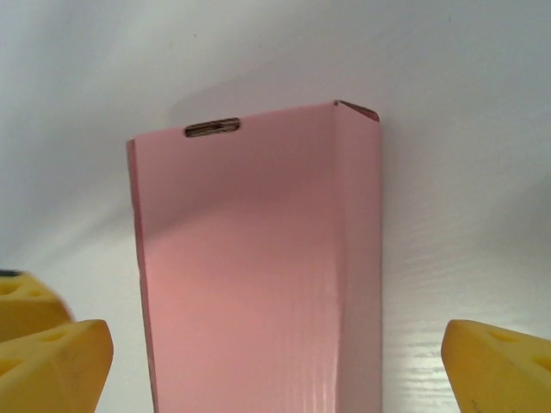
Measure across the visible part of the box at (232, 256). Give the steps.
Physical size ~ 10.5 cm
Endpoints: (138, 256), (380, 256)
Apparent size = 380 - 138 = 242 px
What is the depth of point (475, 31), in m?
0.11
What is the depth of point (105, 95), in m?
0.24
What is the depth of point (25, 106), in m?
0.31
